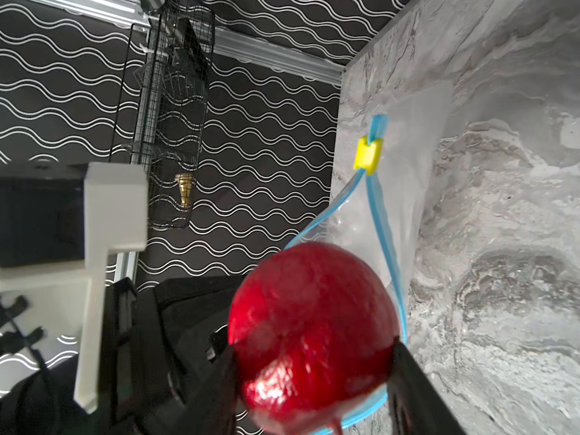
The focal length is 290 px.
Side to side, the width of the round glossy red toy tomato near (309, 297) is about 4.8 cm.
